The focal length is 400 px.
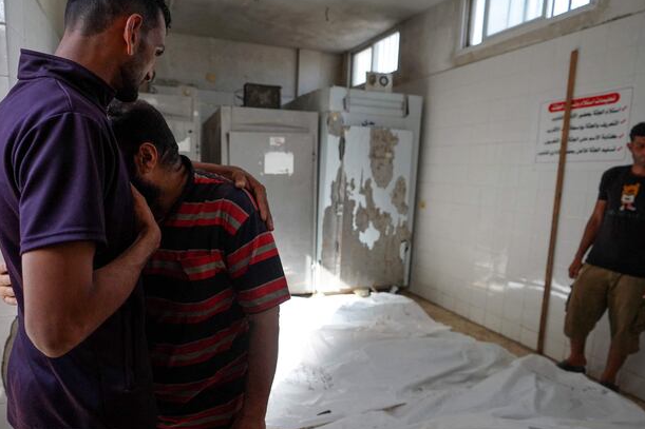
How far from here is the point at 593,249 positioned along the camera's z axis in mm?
2547

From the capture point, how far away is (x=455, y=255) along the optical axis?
385cm

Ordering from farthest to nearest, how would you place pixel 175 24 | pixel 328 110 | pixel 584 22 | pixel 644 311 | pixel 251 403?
1. pixel 175 24
2. pixel 328 110
3. pixel 584 22
4. pixel 644 311
5. pixel 251 403

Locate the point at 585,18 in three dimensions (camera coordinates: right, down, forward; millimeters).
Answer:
(1797, -1343, 2748)

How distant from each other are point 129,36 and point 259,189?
484 millimetres

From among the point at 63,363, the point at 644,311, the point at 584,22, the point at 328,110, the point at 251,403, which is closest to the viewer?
the point at 63,363

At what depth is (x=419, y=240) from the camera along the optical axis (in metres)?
4.33

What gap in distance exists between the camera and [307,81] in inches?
232

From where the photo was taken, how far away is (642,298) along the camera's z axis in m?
2.29

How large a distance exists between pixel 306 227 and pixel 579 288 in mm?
2296

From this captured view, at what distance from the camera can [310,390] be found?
2370 mm

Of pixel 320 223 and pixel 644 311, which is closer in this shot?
pixel 644 311

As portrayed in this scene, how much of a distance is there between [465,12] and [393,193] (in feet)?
5.96

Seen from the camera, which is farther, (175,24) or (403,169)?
(175,24)

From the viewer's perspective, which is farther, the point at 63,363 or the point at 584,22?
the point at 584,22

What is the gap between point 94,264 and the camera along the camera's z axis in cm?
67

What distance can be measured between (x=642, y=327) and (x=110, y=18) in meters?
2.89

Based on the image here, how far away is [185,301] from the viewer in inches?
36.2

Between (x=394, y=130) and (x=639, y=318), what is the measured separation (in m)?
2.48

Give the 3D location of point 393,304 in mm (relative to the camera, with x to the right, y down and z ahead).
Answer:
(657, 837, 3719)

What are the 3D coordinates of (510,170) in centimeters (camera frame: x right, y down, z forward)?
(154, -36, 328)

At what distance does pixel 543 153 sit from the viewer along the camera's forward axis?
3013 millimetres

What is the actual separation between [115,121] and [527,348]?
3278 millimetres
